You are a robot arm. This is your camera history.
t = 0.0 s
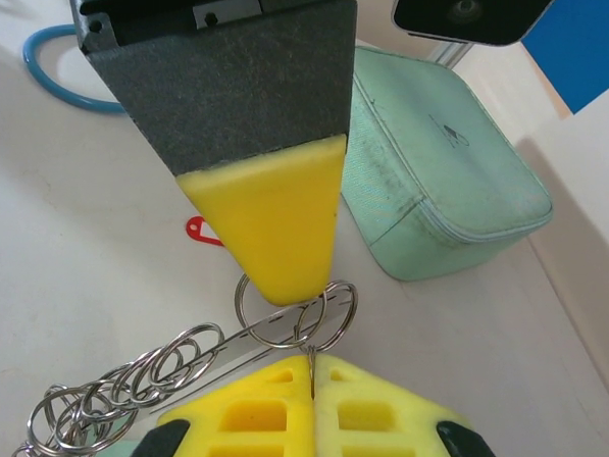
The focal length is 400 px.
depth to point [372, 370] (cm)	33.4
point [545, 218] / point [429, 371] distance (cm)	21.9
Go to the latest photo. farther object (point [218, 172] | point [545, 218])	point [545, 218]
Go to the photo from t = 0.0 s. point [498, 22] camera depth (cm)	12.4
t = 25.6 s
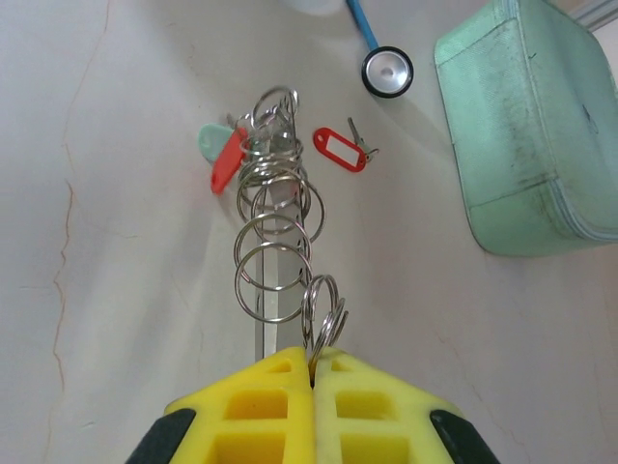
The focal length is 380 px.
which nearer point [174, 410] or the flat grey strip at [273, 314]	point [174, 410]
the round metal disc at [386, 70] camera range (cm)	33.2
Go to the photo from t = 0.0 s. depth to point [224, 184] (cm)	7.7
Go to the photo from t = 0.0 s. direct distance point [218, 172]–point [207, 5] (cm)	3.9
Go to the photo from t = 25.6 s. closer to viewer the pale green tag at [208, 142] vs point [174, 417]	point [174, 417]
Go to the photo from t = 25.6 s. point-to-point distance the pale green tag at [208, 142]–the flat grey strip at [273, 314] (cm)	11.3
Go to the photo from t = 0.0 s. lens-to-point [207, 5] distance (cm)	8.7
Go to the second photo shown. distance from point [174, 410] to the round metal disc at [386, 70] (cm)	33.2
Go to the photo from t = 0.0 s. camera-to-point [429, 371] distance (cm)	36.3
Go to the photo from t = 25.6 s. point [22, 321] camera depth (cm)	16.3
